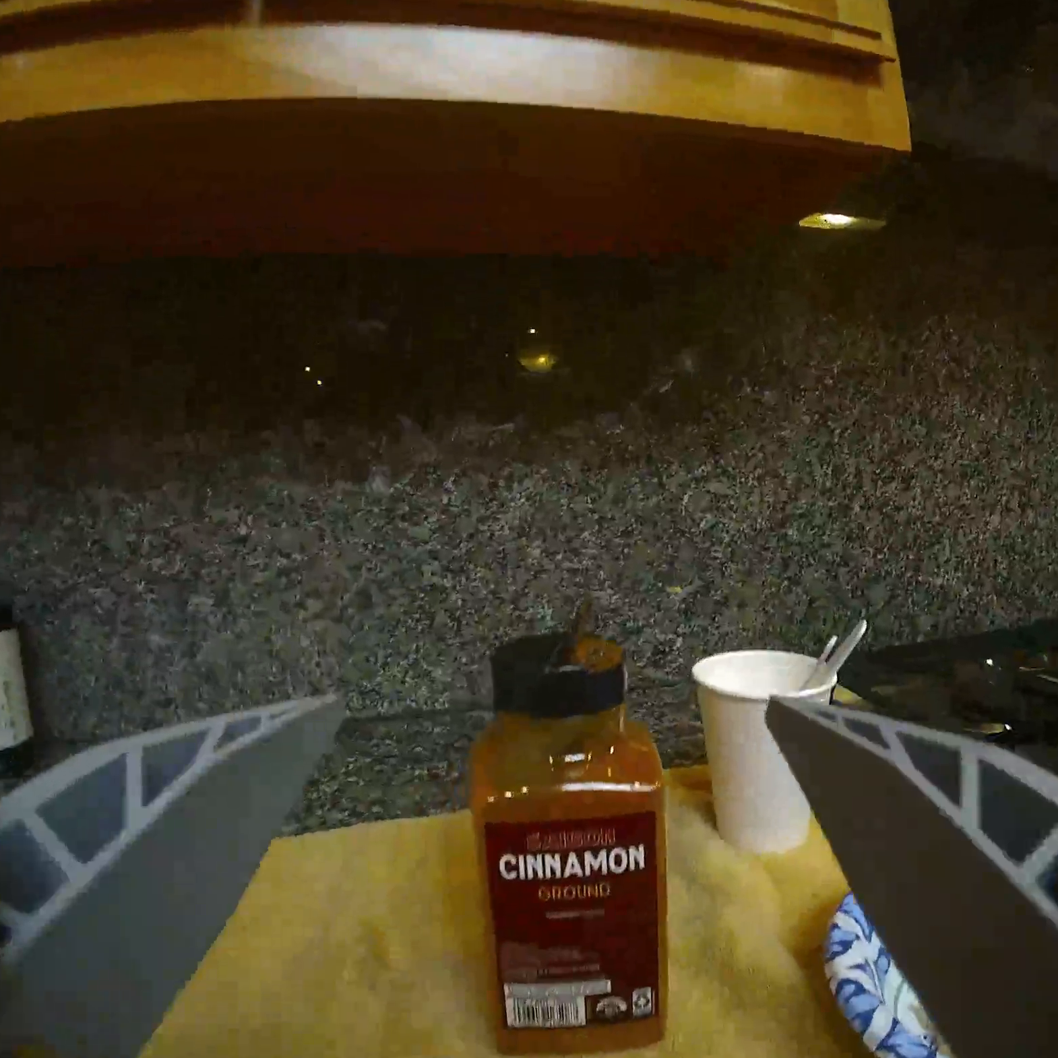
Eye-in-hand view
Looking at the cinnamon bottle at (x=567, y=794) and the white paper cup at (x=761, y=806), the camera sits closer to the cinnamon bottle.
